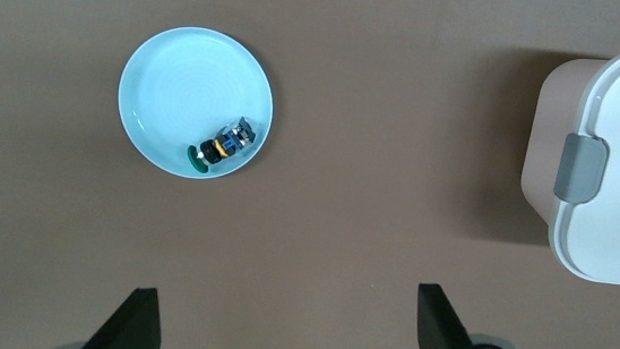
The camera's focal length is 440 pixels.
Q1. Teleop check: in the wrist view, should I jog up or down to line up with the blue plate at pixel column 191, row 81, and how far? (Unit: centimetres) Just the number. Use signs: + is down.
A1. -8.7

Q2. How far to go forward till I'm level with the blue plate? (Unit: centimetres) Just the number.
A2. 38.2

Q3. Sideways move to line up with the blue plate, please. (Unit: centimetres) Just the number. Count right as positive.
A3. -14.7

